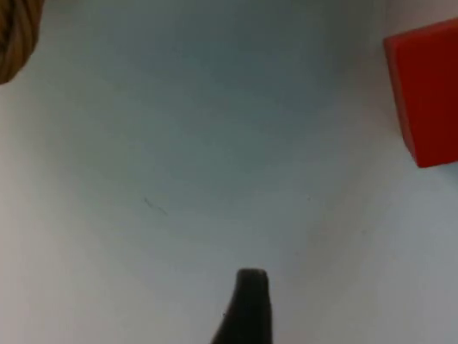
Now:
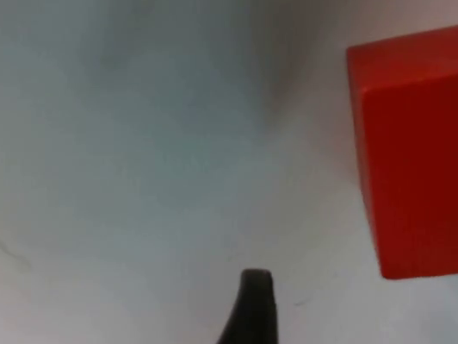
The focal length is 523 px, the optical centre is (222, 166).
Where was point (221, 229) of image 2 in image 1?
[304, 177]
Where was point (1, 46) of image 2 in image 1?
[154, 57]
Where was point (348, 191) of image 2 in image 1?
[395, 141]
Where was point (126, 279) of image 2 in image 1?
[234, 222]
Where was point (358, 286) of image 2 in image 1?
[409, 215]
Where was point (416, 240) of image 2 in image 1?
[439, 138]
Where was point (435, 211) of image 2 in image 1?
[449, 116]
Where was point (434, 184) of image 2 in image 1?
[446, 98]
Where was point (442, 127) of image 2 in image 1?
[447, 61]
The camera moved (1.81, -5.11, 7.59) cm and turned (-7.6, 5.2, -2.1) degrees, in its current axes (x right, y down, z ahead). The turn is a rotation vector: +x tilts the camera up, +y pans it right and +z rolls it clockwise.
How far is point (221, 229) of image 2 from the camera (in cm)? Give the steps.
Same point in image 1: (304, 177)
Lens distortion: small
With the camera's turn undone = (304, 177) rotated by (7.6, -5.2, 2.1) degrees = (257, 110)
Disparity in y = 110 - 229 = -119 px
Pixels from centre = 110 - 166 = -56 px
Depth = (focal length * move down - pixels from centre * move ahead) / disparity = (523 * (-5.11) - (-56) * 7.59) / (-119) = (-2672.53 - (-425.04)) / (-119) = -2247.49 / (-119) = 18.9 cm
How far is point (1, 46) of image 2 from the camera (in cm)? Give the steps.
Same point in image 1: (154, 57)
Lens distortion: small
With the camera's turn undone = (154, 57) rotated by (7.6, -5.2, 2.1) degrees = (107, -24)
Disparity in x = 107 - 1 = 106 px
Pixels from centre = 107 - 222 = -115 px
Depth = (focal length * move right - pixels from centre * move ahead) / disparity = (523 * 1.81 - (-115) * 7.59) / 106 = (946.63 - (-872.85)) / 106 = 1819.48 / 106 = 17.2 cm
